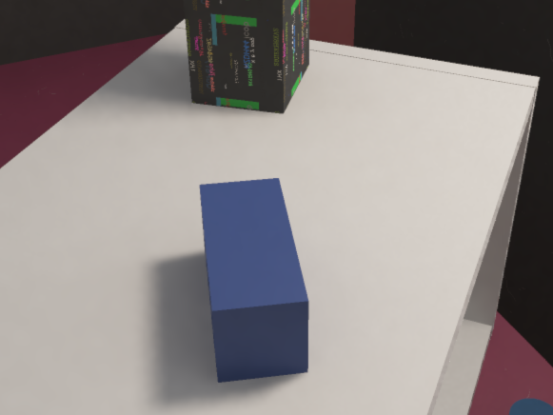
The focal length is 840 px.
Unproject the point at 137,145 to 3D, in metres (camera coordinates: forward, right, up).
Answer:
(0.516, -0.085, 0.038)

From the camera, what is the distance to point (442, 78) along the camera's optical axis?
0.583m

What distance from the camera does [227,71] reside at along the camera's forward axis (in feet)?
1.760

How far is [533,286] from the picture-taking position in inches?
43.92

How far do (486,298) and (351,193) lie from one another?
26.7 centimetres

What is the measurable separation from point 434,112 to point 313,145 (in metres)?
0.089

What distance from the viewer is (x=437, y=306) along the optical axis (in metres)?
0.394

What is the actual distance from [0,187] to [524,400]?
0.401 m

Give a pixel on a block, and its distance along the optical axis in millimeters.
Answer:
[253,281], 348 millimeters

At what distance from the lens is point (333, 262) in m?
0.422

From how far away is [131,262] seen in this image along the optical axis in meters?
0.424

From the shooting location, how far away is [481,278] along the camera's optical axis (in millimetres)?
678

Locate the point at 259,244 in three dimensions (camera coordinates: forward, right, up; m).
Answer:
(0.368, -0.007, -0.016)

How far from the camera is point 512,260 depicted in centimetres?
114.4
